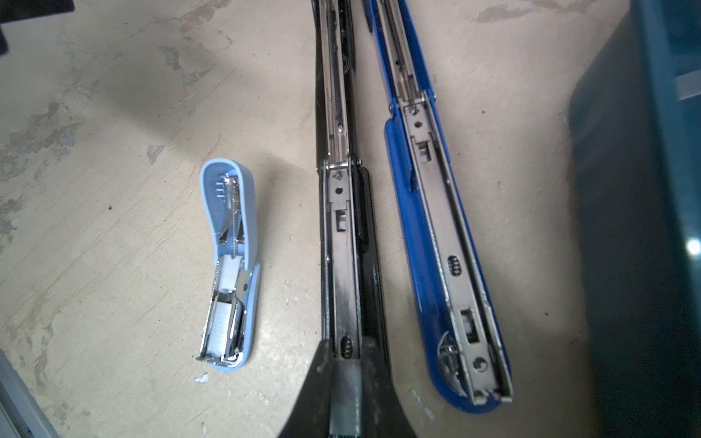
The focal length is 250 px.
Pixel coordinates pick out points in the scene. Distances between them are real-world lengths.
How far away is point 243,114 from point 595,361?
25.1 centimetres

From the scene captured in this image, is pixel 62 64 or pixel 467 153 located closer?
pixel 467 153

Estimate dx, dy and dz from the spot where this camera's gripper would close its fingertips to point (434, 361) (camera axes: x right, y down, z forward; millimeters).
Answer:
(44, 16, 26)

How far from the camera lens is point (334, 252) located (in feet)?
0.400

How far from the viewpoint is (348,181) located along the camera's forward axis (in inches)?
5.21

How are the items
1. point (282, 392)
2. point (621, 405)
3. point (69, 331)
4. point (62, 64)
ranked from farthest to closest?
point (62, 64) → point (69, 331) → point (282, 392) → point (621, 405)

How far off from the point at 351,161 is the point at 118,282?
188 mm

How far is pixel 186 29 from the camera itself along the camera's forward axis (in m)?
0.238

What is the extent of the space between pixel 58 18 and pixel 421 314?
19.54 inches

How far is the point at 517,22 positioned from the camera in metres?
0.166

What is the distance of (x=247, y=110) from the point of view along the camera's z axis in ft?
0.640

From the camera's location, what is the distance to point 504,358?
0.097 metres

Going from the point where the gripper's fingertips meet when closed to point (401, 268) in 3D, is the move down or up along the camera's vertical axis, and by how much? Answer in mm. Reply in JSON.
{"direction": "up", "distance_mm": 22}

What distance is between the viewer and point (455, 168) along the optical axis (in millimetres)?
149

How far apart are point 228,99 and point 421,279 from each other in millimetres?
196

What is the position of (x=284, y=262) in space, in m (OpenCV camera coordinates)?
(-0.039, 0.028, 0.156)

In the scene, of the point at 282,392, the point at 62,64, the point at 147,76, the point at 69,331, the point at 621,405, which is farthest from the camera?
the point at 62,64

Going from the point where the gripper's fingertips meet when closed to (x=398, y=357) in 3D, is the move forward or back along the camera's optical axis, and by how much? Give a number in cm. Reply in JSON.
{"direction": "forward", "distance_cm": 3.5}

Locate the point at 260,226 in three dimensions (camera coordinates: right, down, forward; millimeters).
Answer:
(-58, 7, 166)

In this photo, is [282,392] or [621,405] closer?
[621,405]

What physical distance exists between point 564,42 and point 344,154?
15.6 centimetres

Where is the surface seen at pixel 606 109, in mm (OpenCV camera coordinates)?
(123, -47, 116)

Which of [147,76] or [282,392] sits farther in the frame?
[147,76]

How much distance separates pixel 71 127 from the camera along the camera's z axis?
0.236 metres

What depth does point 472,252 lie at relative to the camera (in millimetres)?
108

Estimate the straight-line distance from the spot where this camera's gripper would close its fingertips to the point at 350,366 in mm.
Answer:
8

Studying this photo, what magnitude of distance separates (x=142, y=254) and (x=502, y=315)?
236mm
